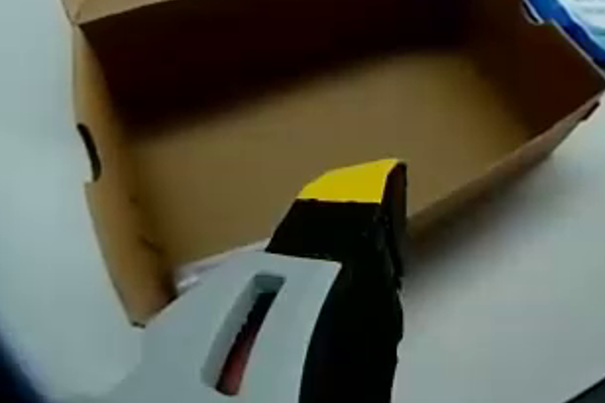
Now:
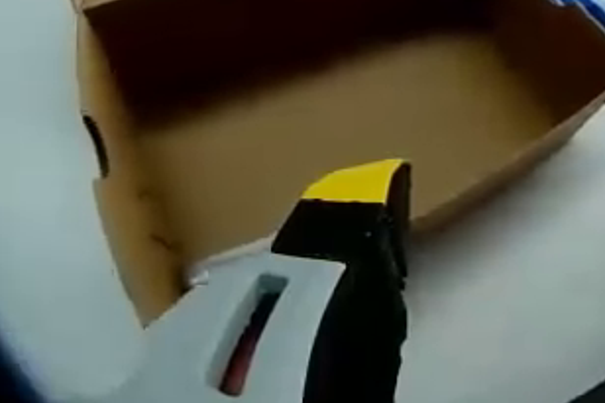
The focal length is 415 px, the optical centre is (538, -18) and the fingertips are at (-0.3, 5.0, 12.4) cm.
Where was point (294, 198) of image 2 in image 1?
[289, 199]
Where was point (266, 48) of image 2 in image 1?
[254, 62]
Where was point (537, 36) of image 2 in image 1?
[513, 54]
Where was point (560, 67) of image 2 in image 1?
[535, 85]
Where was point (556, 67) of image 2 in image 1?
[531, 85]
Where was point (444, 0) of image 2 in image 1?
[425, 20]
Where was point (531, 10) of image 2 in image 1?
[508, 29]
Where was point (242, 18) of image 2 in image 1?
[232, 34]
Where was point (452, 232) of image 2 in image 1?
[435, 241]
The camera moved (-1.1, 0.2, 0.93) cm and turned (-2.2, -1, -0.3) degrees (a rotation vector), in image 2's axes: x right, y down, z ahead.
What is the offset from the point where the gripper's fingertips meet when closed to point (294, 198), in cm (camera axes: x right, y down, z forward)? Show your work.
In image 1: (289, 199)
Lens distortion: too large to triangulate
Estimated depth ≈ 18.1 cm
Right of the camera ≈ -13.8 cm
Down from the camera ≈ 12.2 cm
From the fingertips = (right, down, depth) - fingertips = (-13.8, 12.2, 18.1) - (-0.3, 5.0, 12.4) = (-13.5, 7.2, 5.7) cm
Would closing now pinch that exact spot? no
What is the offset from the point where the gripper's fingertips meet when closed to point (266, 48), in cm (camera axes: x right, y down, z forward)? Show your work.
In image 1: (254, 62)
Lens distortion: too large to triangulate
Estimated depth ≈ 22.4 cm
Right of the camera ≈ -17.6 cm
Down from the camera ≈ 4.2 cm
From the fingertips = (right, down, depth) - fingertips = (-17.6, 4.2, 22.4) - (-0.3, 5.0, 12.4) = (-17.3, -0.8, 10.0) cm
Would closing now pinch that exact spot? no
